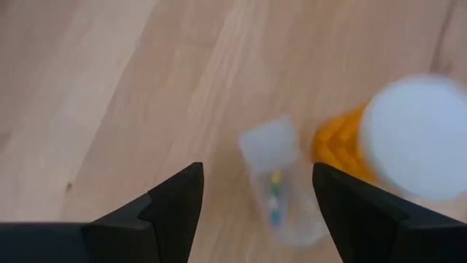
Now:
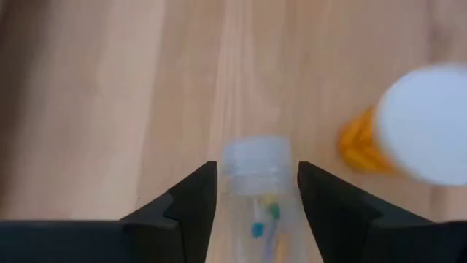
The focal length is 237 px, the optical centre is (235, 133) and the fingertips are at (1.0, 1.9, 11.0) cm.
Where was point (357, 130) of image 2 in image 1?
[340, 128]
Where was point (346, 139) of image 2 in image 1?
[323, 135]
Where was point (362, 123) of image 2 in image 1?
[344, 121]
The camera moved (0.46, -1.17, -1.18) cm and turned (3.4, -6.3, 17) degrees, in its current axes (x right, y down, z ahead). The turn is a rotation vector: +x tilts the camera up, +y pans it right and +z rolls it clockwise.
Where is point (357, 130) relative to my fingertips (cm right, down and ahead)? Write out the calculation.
In image 1: (340, 128)
Lens distortion: small
With the camera's turn undone = (340, 128) rotated by (-3.4, 6.3, -17) degrees = (368, 106)
Parallax in y = 106 - 130 = -24 px
Pixels from centre = 106 - 133 = -27 px
Depth = (focal length * move down - pixels from centre * move ahead) / parallax = (237 * (-1.17) - (-27) * (-1.18)) / (-24) = (-277.29 - 31.86) / (-24) = -309.15 / (-24) = 12.9 cm
Right of the camera = (x - centre x) * depth / focal length = (357 - 235) * 12.9 / 237 = 6.6 cm
Down from the camera = (y - centre y) * depth / focal length = (130 - 133) * 12.9 / 237 = -0.2 cm
Offset = (right, down, depth) - fingertips = (6.6, -0.2, 12.9) - (1.0, 1.9, 11.0) = (5.6, -2.1, 1.9) cm
Between the fingers? no
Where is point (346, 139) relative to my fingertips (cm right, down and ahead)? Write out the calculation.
In image 1: (323, 135)
Lens distortion: small
With the camera's turn undone = (323, 135) rotated by (-3.4, 6.3, -17) degrees = (352, 118)
Parallax in y = 118 - 139 = -21 px
Pixels from centre = 118 - 133 = -15 px
Depth = (focal length * move down - pixels from centre * move ahead) / parallax = (237 * (-1.17) - (-15) * (-1.18)) / (-21) = (-277.29 - 17.7) / (-21) = -294.99 / (-21) = 14.0 cm
Right of the camera = (x - centre x) * depth / focal length = (346 - 235) * 14.0 / 237 = 6.6 cm
Down from the camera = (y - centre y) * depth / focal length = (139 - 133) * 14.0 / 237 = 0.4 cm
Offset = (right, down, depth) - fingertips = (6.6, 0.4, 14.0) - (1.0, 1.9, 11.0) = (5.6, -1.5, 3.0) cm
Between the fingers? no
